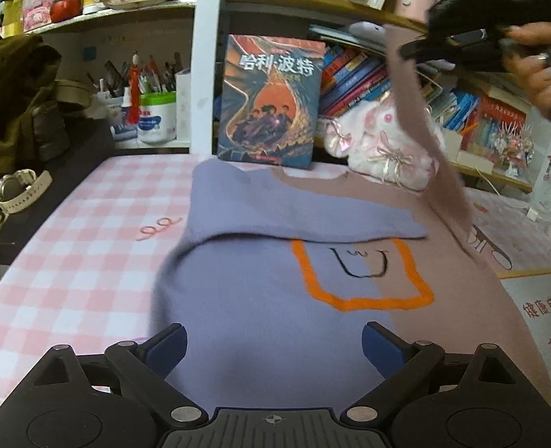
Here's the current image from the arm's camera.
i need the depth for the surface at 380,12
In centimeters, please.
42.2

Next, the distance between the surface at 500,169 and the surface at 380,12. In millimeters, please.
547

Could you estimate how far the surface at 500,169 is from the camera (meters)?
0.660

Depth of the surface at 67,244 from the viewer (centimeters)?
27.7

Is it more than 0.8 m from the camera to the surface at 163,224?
no

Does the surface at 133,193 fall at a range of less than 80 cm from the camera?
yes

